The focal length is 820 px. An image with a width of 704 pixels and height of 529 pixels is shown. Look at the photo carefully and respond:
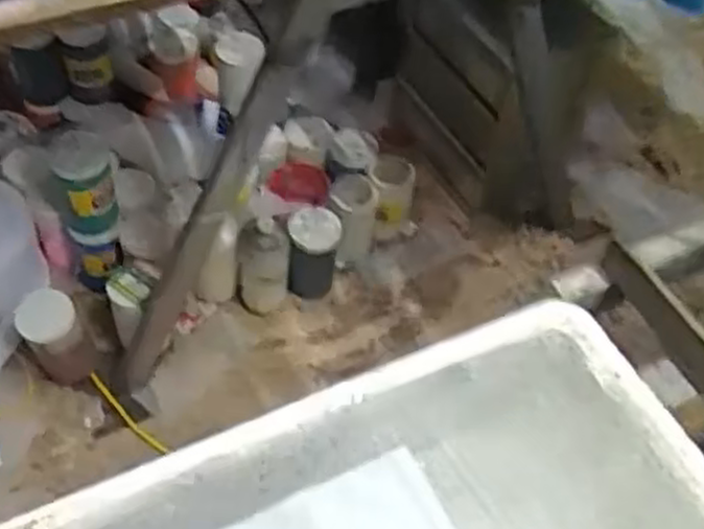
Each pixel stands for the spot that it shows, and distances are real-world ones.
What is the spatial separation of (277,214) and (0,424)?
23.27 inches

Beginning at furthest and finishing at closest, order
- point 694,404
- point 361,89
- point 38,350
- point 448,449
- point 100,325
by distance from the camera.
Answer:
point 361,89, point 100,325, point 38,350, point 694,404, point 448,449

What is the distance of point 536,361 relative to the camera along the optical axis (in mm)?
627

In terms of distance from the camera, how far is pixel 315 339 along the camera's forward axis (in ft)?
4.972

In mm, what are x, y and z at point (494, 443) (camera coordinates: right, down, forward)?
(101, 127, 593)

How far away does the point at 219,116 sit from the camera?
1.576 metres

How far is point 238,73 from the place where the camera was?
5.287ft

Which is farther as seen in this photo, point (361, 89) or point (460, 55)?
point (361, 89)

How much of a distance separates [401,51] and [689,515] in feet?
4.110

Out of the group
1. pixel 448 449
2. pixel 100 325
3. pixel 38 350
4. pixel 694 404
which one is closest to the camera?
pixel 448 449

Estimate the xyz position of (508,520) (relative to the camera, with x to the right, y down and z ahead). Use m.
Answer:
(0.105, 0.172, 0.561)

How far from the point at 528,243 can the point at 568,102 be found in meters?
0.288

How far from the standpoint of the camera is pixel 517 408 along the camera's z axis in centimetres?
60.9

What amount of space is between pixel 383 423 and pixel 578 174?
1207 mm

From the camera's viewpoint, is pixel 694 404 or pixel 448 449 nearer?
pixel 448 449

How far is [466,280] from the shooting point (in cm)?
161.2

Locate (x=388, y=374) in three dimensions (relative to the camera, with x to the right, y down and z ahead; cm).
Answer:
(2.6, 8.2, 61.2)

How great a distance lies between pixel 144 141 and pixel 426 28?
0.577 metres

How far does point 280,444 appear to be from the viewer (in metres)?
0.583

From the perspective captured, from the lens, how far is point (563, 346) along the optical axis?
0.639 metres

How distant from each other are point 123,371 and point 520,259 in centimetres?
76.8

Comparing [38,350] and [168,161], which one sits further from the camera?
[168,161]

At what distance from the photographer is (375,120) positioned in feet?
5.974
